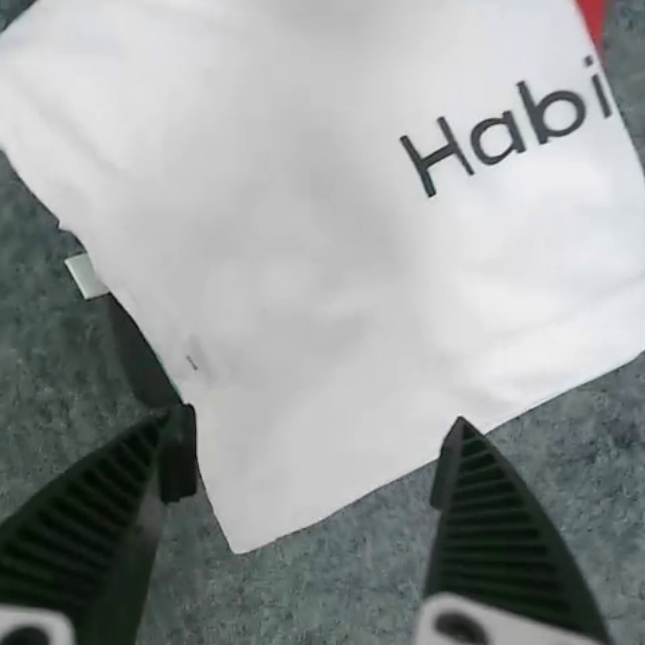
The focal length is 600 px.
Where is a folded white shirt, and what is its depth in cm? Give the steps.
Pixel: (333, 242)
Endpoints: (112, 294), (593, 47)
Size in pixels = √((593 − 112)² + (294 − 47)²) = 541 px
Real size ≈ 14.5 cm
Depth = focal length × real size ÷ size in pixels = 600 × 14.5 ÷ 541 = 16.1 cm
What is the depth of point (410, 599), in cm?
23.8
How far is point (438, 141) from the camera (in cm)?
16.7
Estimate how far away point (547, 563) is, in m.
0.09
